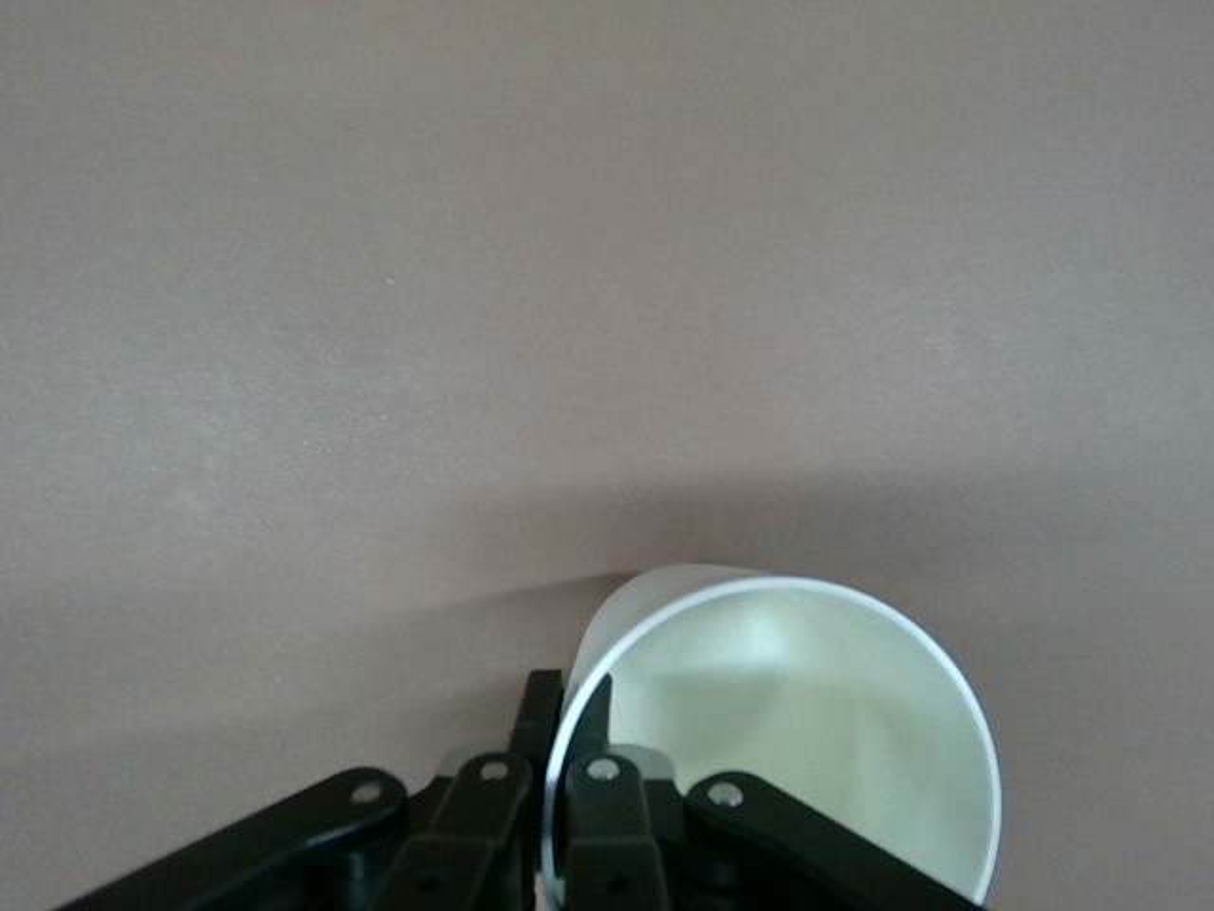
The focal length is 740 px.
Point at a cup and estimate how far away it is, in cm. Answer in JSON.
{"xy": [782, 678], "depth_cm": 19.0}
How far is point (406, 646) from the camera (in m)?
0.204
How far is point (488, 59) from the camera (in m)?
0.209
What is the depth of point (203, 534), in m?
0.199
